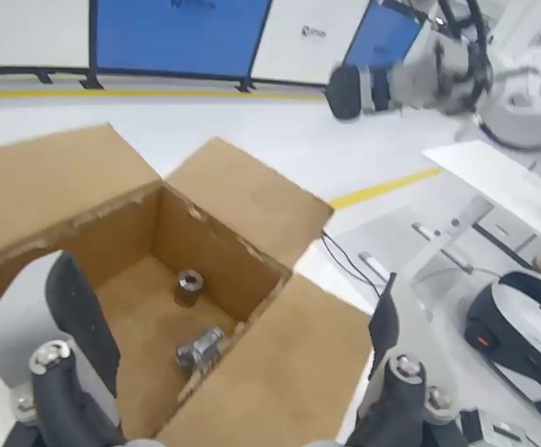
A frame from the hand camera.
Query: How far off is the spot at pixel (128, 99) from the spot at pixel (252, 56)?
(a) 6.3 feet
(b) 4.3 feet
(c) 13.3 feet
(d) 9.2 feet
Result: (b) 4.3 feet
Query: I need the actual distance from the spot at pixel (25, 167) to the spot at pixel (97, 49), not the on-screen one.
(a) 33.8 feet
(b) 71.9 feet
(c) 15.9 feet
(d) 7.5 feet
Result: (d) 7.5 feet
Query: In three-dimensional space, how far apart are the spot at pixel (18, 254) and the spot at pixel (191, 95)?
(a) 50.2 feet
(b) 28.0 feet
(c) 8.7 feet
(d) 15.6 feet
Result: (c) 8.7 feet
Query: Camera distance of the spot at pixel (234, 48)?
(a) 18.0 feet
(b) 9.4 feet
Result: (b) 9.4 feet
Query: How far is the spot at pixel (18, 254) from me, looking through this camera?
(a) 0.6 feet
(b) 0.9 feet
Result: (b) 0.9 feet
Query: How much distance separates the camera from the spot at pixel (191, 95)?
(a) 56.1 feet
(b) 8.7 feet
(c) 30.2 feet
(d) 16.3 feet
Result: (b) 8.7 feet
